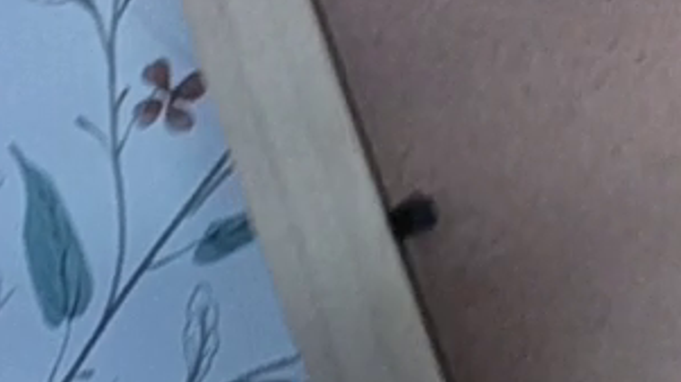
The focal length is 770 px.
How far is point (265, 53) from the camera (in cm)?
10.6
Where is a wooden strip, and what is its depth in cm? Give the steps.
Pixel: (315, 204)
Opposite edges: (280, 291), (395, 251)
Span in the image = √((395 - 280)² + (291 - 251)²) = 122 px
Actual span ≈ 1.7 cm
Distance = focal length × actual span / span in the image = 770 × 1.7 / 122 = 10.7 cm
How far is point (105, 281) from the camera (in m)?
0.134
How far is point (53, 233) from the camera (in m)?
0.134
